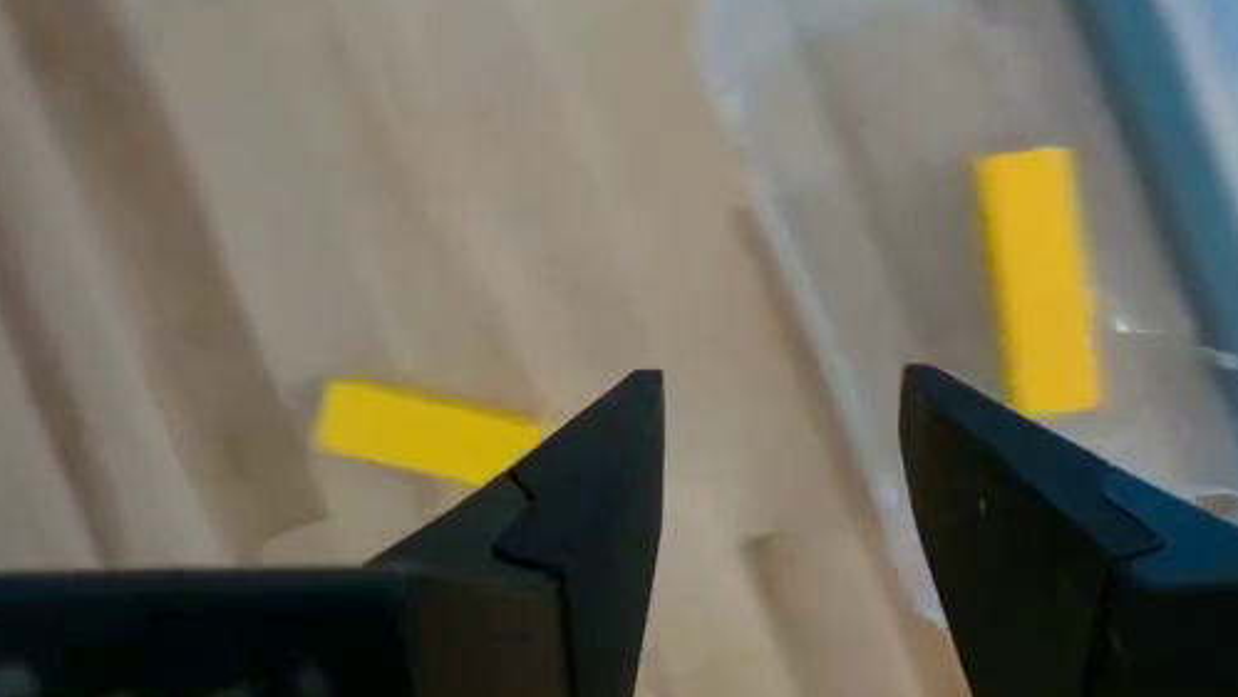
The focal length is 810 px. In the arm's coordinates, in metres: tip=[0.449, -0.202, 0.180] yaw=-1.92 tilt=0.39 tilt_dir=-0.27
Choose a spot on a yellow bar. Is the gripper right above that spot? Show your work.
Yellow bar: pixel (1035, 279)
Going straight down, the gripper lands at: (760, 329)
Error right in the picture ≈ 0.093 m
Error up in the picture ≈ 0.018 m
Picture right, in the arm's axes = (cos(yaw), sin(yaw)) = (cos(-1.92), sin(-1.92)) = (-0.342, -0.940)
Picture up, in the arm's axes = (-sin(yaw), cos(yaw)) = (0.940, -0.342)
Move = error right × picture right + error up × picture up = 0.093 × (-0.342, -0.940) + 0.018 × (0.940, -0.342) = (-0.015, -0.094) m
Target = tip + move = (0.449, -0.202) + (-0.015, -0.094) = (0.434, -0.296) m
Distance to move = √((-0.015)² + (-0.094)²) = 0.095 m
Lined up (within 0.02 m)? 0.095 ≥ 0.02, so no
